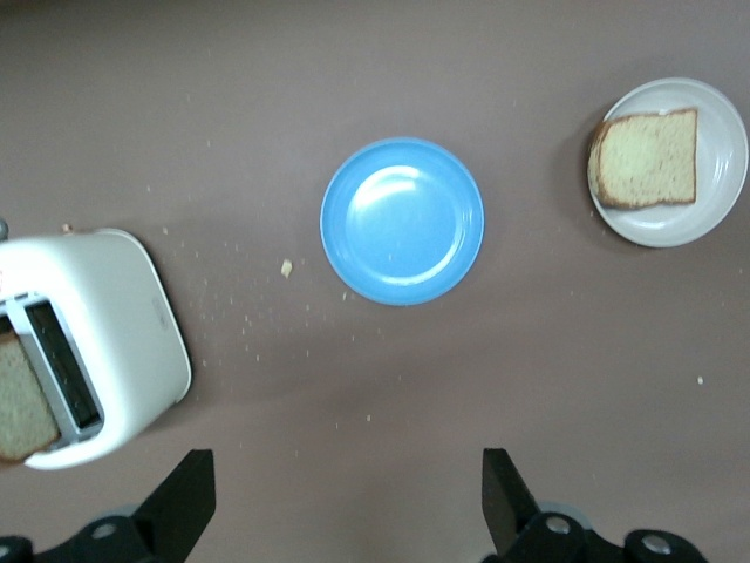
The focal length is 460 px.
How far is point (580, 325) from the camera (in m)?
0.596
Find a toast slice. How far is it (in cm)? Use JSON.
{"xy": [641, 157], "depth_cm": 53.5}
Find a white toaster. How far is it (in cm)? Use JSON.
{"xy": [84, 304], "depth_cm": 42.1}
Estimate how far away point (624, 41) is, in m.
0.549
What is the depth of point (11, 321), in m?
0.433
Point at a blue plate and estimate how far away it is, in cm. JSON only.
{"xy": [402, 214], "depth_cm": 56.3}
